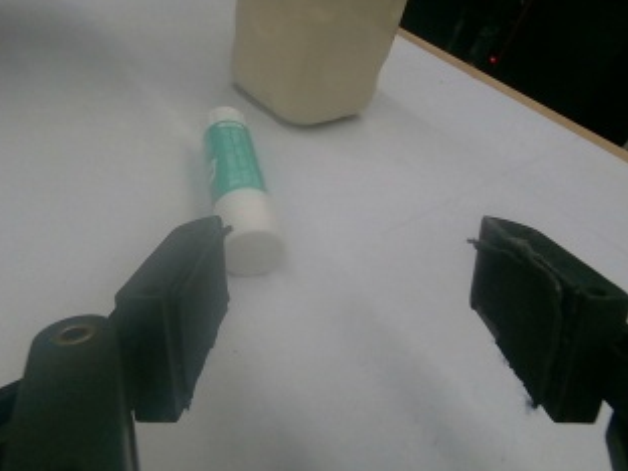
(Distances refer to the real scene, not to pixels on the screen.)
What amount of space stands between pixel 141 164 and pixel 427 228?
5.84 inches

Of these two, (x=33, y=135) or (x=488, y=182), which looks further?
(x=488, y=182)

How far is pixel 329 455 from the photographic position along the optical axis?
131mm

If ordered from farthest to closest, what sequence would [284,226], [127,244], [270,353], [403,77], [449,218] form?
[403,77] > [449,218] > [284,226] > [127,244] > [270,353]

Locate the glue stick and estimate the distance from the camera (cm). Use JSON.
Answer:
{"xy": [236, 184], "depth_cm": 17.8}

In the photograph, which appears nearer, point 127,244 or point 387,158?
point 127,244

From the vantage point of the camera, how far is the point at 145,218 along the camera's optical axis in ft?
0.613

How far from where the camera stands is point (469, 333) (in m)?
0.182

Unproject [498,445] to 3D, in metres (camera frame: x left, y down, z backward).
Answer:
(-0.062, 0.071, -0.147)

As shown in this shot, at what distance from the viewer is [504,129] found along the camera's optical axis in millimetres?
359

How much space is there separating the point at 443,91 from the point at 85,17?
299 millimetres

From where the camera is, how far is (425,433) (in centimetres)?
14.4

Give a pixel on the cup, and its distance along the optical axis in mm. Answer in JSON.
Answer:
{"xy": [317, 49], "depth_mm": 239}

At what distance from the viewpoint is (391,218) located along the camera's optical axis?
0.229 meters

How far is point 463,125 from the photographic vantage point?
1.136 ft

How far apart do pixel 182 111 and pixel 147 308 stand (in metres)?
0.215

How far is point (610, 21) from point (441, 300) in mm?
1616

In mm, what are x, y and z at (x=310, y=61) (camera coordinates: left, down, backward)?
(2, -97, -244)

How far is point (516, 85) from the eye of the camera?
1710mm
